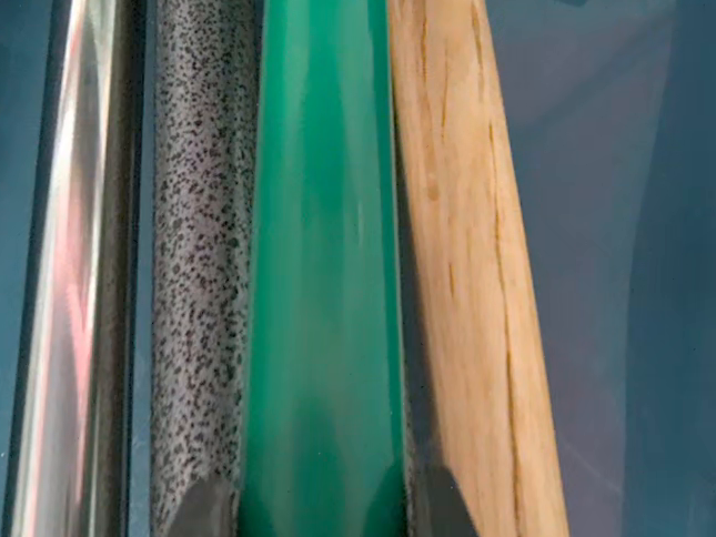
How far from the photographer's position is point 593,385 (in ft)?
0.70

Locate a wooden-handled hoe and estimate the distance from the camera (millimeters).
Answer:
(463,166), 162 millimeters

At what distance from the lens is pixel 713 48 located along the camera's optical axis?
218 mm

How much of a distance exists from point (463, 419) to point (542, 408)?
1.7cm

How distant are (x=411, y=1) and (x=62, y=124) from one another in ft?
0.27

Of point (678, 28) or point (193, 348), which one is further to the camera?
point (678, 28)

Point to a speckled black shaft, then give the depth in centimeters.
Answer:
[202,122], 15.1 centimeters

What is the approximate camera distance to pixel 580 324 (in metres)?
0.21

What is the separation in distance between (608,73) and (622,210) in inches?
1.46

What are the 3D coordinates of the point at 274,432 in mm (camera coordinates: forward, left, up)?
(94, 10, -17)

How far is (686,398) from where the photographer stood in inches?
8.39

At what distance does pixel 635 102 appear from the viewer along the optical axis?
8.51 inches

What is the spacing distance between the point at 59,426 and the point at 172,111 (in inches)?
2.41

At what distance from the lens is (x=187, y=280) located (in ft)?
0.48

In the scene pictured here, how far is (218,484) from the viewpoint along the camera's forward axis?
0.09 meters

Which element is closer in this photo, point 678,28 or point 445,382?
point 445,382

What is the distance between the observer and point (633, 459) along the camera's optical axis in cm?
21.3

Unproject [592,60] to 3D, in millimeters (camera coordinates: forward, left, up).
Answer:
(216, -68, 58)

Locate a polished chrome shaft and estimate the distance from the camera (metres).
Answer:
[86, 122], 0.158 metres
